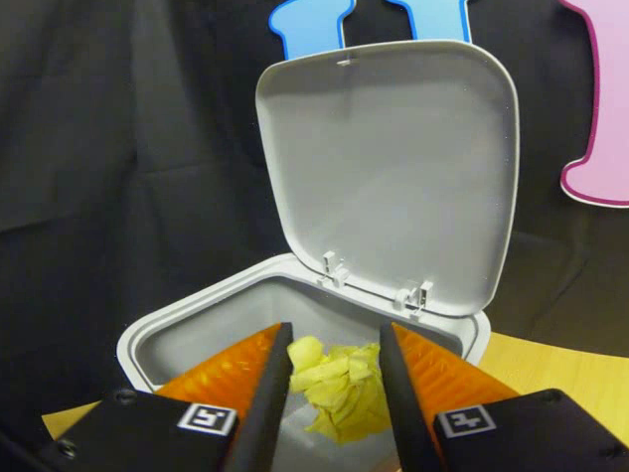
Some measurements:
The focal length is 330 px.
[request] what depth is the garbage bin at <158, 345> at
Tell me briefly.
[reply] The z-distance from the camera to the garbage bin at <158, 345> is 228 mm.
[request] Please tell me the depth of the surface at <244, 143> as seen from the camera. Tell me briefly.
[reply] The surface at <244, 143> lies at roughly 609 mm from the camera.
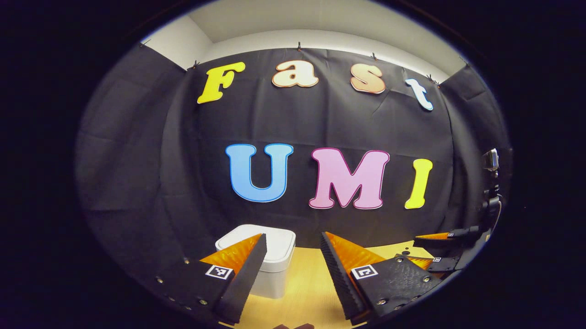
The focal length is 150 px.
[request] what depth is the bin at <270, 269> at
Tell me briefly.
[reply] The z-distance from the camera to the bin at <270, 269> is 283 mm.
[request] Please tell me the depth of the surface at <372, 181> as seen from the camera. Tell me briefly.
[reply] The surface at <372, 181> lies at roughly 598 mm from the camera.
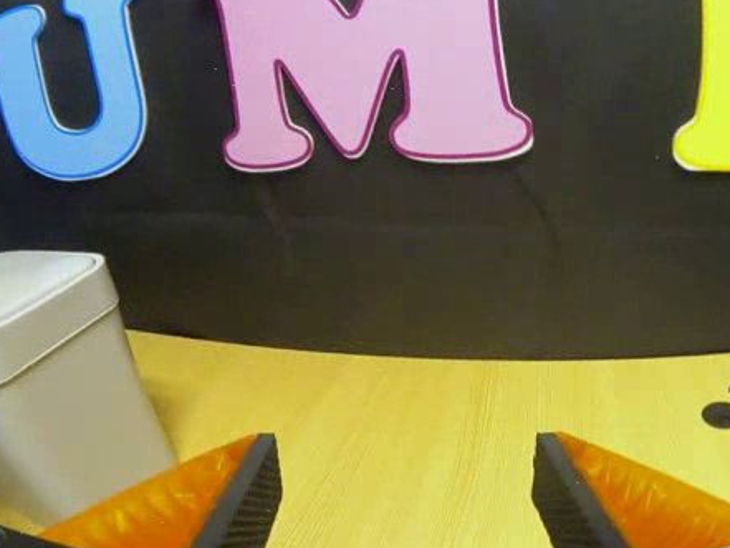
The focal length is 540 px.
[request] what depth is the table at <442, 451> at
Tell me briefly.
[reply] The z-distance from the camera to the table at <442, 451> is 561 mm.
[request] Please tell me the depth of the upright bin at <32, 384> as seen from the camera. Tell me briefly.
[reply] The upright bin at <32, 384> lies at roughly 386 mm from the camera.
